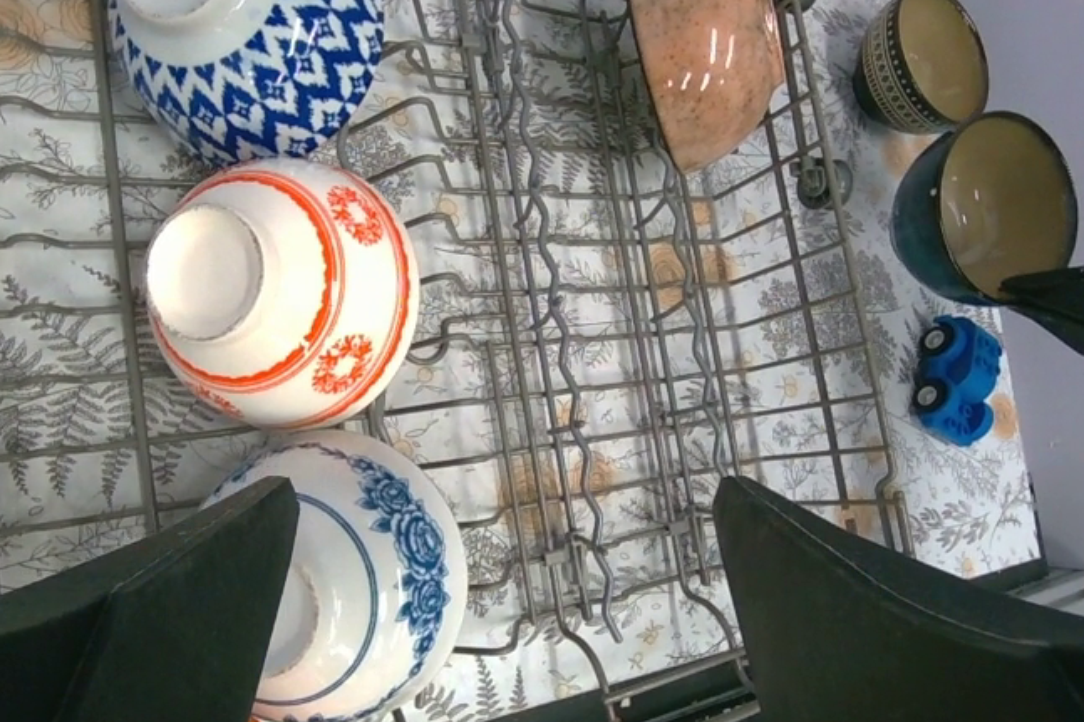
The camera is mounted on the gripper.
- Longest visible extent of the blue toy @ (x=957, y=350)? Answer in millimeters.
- A ruler laid along the blue toy @ (x=957, y=350) would read about 96 mm.
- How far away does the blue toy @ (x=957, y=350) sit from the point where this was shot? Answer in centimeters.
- From the lens, the blue toy @ (x=957, y=350) is about 54.6 cm away.
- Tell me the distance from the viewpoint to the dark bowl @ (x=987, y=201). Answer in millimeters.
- The camera is separated from the dark bowl @ (x=987, y=201) by 475 mm.
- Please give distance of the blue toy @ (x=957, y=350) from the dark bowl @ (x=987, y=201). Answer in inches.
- Going straight from the blue toy @ (x=957, y=350) to the dark bowl @ (x=987, y=201) covers 4.8 in.
